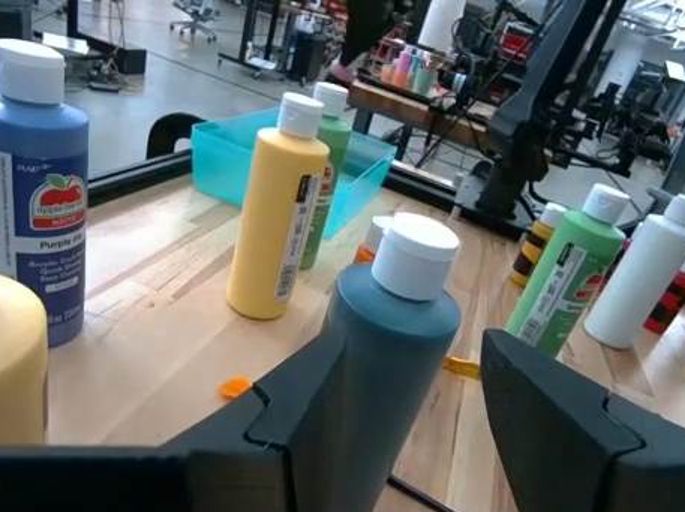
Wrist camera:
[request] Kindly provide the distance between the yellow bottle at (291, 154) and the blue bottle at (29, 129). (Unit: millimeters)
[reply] That's roughly 146 millimeters.
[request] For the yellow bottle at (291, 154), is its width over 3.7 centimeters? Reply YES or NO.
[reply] YES
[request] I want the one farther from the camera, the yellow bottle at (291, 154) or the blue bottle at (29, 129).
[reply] The yellow bottle, I'd say.
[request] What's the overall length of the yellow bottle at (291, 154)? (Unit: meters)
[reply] I'd say 0.17 meters.
